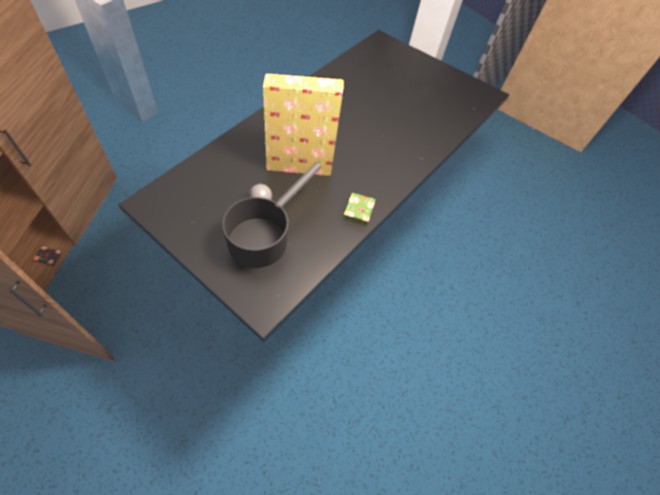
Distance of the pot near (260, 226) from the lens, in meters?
1.2 m
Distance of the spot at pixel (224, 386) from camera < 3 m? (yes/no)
yes
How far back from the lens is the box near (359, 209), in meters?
1.2 m
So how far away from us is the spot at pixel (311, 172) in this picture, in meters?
1.2 m
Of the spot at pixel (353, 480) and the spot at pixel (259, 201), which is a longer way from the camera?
the spot at pixel (353, 480)
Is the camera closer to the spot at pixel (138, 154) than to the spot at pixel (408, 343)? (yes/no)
no
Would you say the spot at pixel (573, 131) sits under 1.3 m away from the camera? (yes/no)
no
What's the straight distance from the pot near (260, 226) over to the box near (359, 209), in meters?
0.3 m
